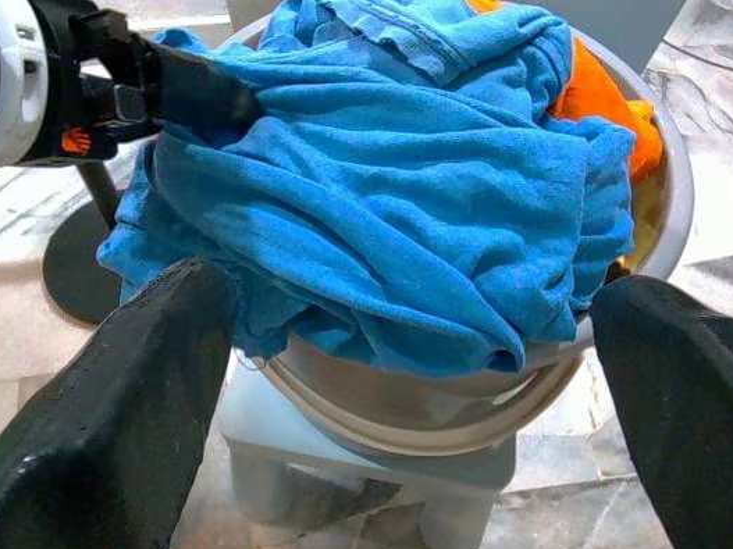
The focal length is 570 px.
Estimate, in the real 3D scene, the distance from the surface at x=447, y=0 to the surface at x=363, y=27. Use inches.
1.7 in
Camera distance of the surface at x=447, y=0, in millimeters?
281 mm
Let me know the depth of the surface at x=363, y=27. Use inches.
11.0 in
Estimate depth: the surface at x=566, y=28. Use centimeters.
28.1 cm
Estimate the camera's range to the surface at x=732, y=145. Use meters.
1.210 m
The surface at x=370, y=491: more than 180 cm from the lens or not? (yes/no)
No
